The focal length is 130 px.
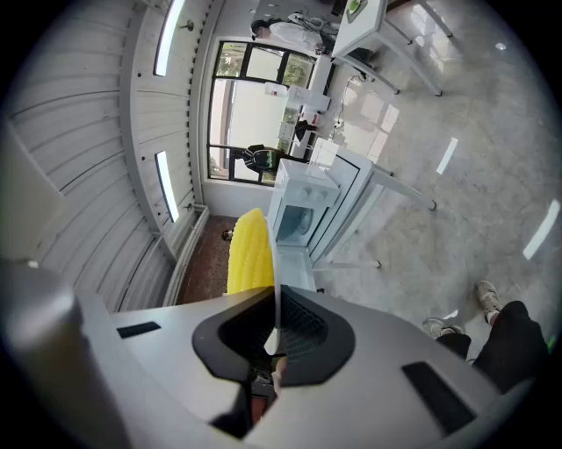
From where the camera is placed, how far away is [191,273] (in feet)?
8.575

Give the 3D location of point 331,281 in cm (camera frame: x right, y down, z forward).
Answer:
(68.9, 80.5, 165.1)

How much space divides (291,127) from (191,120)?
2265 mm

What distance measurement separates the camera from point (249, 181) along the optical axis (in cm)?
376.4

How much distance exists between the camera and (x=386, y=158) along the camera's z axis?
1012 millimetres

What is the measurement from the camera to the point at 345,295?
1361 millimetres

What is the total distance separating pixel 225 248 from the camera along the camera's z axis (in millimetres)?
3331

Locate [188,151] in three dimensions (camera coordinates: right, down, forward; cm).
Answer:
(-225.7, -175.4, 262.5)

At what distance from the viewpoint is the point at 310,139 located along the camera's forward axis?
9.157 feet

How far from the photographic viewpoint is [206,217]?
3859 mm

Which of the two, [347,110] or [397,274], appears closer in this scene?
[397,274]

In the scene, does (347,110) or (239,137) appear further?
(239,137)

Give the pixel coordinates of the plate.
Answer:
(274, 255)

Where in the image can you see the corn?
[248, 255]

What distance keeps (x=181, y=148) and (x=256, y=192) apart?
225.7 centimetres

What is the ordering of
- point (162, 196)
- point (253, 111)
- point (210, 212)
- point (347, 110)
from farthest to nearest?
point (210, 212) > point (253, 111) > point (162, 196) > point (347, 110)

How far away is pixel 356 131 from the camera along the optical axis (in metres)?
1.424

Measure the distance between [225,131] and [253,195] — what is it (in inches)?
76.84

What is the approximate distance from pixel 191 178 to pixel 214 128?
1466 millimetres
